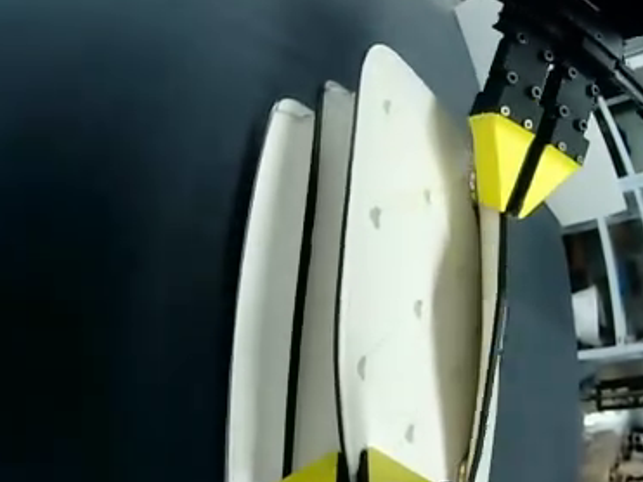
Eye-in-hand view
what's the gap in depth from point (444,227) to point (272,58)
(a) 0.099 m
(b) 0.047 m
(b)
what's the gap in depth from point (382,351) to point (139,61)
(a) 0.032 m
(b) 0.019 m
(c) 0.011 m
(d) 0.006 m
(a)
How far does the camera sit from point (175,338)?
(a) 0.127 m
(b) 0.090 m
(a)
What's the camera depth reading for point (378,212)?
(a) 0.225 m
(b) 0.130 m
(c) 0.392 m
(b)
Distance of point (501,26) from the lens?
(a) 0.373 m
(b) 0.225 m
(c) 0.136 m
(c)
